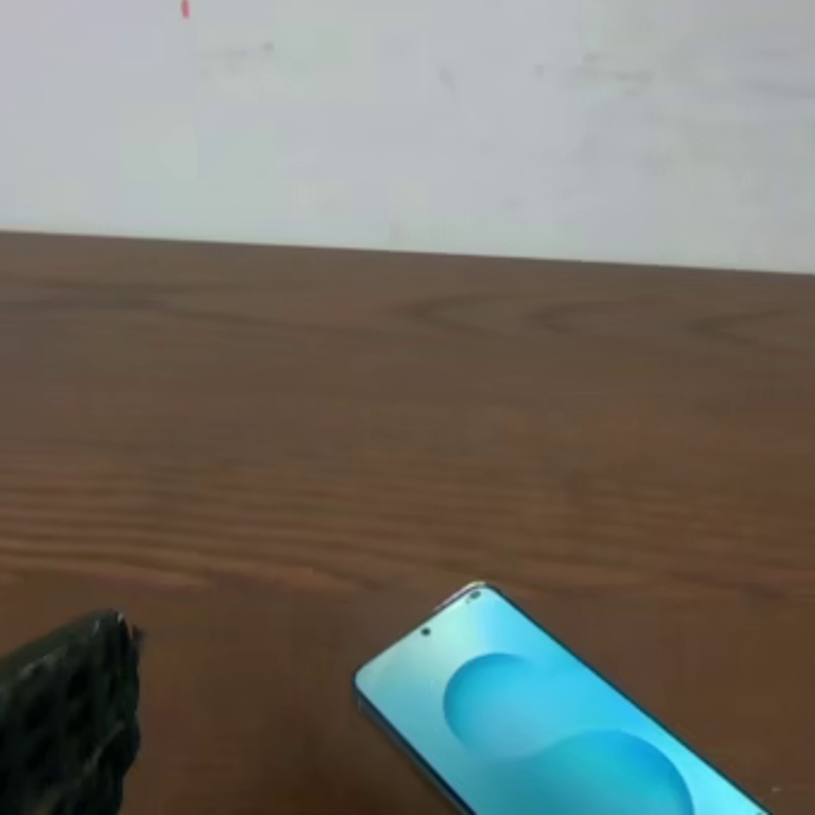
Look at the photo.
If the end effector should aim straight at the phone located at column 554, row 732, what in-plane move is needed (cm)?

right by 1.5 cm, down by 14.8 cm

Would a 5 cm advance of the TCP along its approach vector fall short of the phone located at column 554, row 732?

yes

